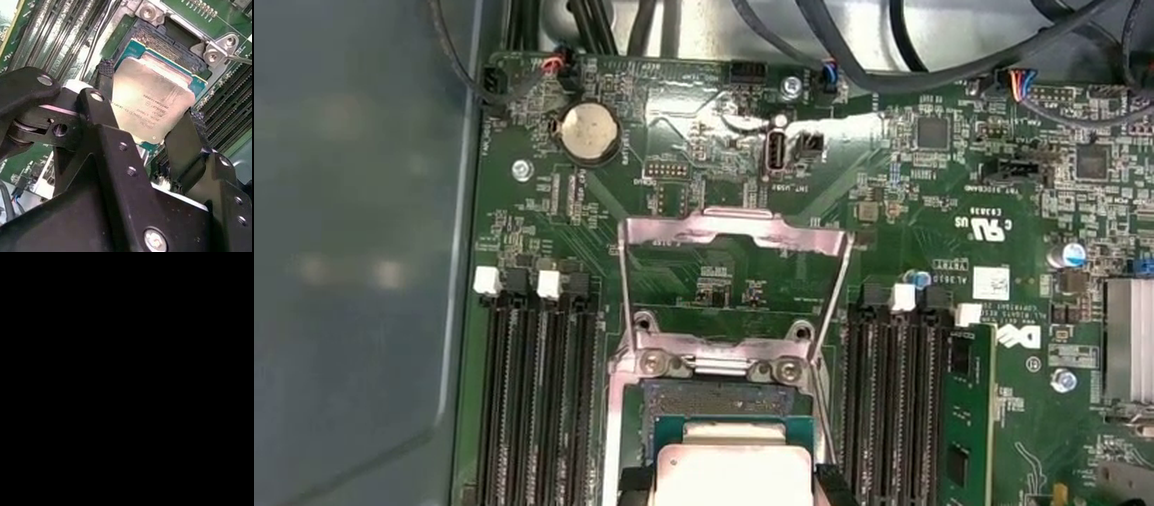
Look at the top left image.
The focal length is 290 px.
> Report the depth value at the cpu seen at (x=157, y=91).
It's 144 mm away.
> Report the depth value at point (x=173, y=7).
It's 160 mm away.
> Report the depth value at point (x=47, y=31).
It's 166 mm away.
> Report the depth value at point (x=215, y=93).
It's 189 mm away.
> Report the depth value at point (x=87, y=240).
It's 62 mm away.
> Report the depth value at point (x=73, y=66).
It's 179 mm away.
